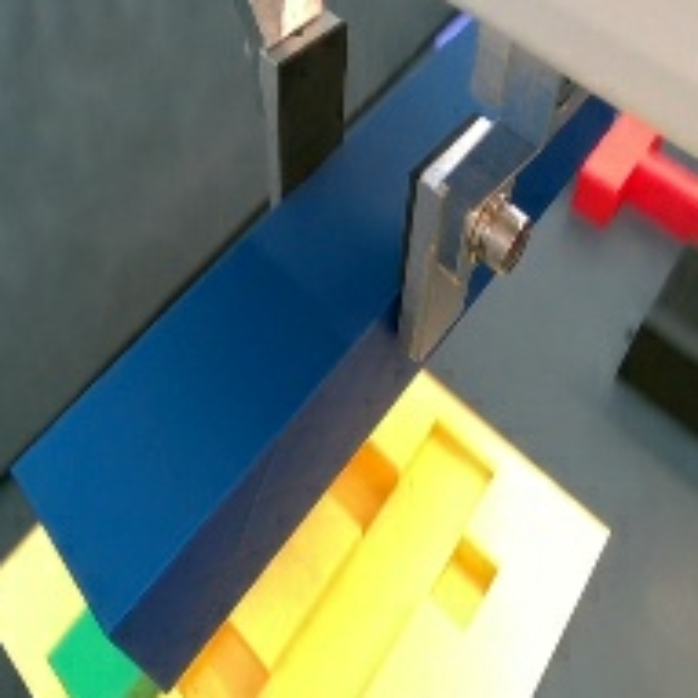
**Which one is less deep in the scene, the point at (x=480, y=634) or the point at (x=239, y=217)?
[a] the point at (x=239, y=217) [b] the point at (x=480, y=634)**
b

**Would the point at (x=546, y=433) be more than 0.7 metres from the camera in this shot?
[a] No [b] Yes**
a

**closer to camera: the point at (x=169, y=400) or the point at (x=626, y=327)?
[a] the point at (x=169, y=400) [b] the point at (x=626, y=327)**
a

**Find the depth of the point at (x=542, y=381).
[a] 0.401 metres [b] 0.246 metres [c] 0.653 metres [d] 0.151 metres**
a

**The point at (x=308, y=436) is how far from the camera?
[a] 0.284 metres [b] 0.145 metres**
b

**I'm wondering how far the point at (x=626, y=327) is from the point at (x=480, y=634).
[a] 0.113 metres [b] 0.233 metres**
b

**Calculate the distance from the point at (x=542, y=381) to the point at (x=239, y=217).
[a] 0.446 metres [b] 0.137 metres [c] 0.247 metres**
c

